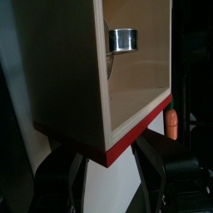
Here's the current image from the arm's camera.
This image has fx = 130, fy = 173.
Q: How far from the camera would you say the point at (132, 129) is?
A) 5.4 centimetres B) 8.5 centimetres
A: B
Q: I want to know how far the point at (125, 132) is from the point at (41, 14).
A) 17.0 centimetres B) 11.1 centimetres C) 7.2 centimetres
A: C
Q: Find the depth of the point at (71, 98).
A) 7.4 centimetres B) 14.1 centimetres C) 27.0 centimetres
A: A
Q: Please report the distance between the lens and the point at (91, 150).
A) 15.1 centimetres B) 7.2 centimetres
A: B
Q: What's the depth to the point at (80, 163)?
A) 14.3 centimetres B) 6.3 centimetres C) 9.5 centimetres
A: C
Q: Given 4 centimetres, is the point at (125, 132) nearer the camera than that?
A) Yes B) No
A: B
